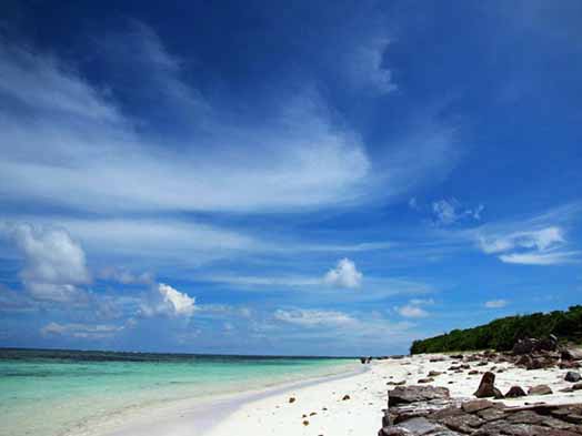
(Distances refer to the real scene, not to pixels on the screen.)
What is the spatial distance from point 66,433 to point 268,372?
36350 millimetres

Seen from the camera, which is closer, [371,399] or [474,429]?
[474,429]

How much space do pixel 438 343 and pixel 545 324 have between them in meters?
37.6

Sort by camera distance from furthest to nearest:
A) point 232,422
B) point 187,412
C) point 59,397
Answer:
point 59,397, point 187,412, point 232,422

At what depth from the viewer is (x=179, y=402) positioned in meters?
18.1

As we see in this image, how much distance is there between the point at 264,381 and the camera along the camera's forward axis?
3091 centimetres

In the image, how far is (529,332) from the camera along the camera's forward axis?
4241 centimetres

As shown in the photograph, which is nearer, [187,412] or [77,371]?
[187,412]

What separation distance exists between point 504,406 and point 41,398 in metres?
18.8

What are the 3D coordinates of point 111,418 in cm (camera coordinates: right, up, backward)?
(-602, -674, -1374)

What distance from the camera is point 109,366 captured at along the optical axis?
171ft

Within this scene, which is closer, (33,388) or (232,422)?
(232,422)

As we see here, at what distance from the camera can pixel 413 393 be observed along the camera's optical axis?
9259 mm

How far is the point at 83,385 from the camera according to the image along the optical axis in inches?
959

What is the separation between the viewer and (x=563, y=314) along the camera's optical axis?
39786 mm

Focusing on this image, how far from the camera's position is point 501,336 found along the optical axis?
47.3 metres

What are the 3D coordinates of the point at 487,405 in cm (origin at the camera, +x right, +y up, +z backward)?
(351, -336, -723)

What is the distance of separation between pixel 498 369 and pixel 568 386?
8700 millimetres

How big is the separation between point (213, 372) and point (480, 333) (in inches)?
1410

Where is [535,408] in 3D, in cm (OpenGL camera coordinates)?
(407, -317, -670)

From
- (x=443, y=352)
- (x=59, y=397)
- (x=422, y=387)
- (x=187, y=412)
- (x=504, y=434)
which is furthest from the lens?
(x=443, y=352)

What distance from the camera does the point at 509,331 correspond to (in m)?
46.6

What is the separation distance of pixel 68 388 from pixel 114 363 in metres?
48.6
